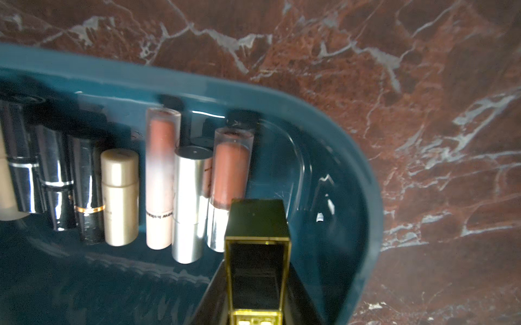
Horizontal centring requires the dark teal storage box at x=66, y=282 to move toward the right.
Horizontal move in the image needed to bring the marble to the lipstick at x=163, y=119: left.
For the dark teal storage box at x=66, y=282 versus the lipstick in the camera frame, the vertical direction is down.
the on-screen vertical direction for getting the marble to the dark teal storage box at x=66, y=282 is down
